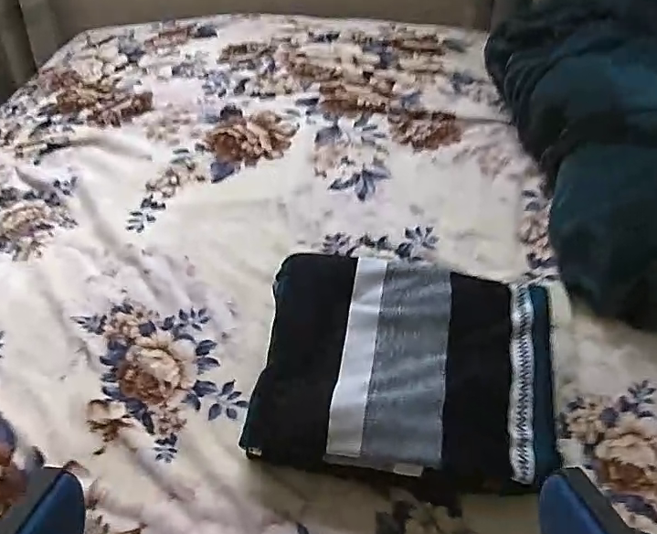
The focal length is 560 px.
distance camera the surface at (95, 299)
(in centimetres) 64 centimeters
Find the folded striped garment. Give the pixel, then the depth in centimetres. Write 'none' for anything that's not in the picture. (399, 377), 50 centimeters
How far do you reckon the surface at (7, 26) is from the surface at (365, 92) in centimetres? 130 centimeters
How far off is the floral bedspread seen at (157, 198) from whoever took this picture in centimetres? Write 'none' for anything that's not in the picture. 78 centimeters
